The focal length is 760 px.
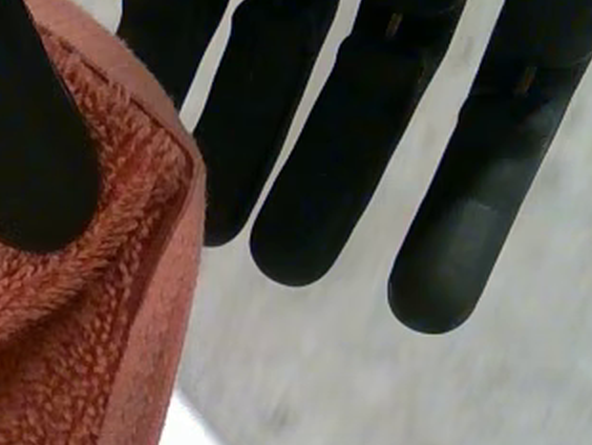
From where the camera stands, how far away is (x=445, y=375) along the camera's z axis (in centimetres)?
68.0

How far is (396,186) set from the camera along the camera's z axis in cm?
69.9

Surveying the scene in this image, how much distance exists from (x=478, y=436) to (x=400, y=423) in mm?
69

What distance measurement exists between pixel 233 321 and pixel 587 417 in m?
0.326

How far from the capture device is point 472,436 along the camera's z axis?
671 millimetres

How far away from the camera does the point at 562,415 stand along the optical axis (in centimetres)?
64.4

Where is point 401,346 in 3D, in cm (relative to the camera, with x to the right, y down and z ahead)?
(9.5, 11.3, 69.4)

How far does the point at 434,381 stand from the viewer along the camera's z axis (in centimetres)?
68.3

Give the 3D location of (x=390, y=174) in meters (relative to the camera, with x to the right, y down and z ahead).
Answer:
(0.083, -0.041, 0.701)

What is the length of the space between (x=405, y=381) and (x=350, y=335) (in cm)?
6.5

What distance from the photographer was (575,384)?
2.104 feet

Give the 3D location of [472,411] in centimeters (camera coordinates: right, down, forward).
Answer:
(15.4, 16.7, 67.1)

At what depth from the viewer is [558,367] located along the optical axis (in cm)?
64.7

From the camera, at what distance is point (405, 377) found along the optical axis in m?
0.692

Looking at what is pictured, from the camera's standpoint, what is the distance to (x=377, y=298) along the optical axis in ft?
2.304
